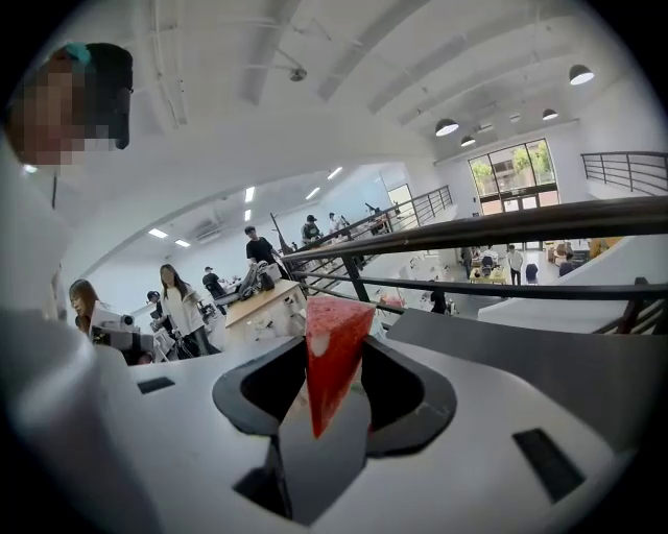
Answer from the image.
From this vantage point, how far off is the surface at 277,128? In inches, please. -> 86.9 in
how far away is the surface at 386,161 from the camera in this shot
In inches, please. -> 145.1 in
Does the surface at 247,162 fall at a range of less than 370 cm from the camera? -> yes
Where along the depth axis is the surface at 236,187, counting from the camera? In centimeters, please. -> 192.7 cm
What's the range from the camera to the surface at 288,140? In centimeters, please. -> 232.8 cm
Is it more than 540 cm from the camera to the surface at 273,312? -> no
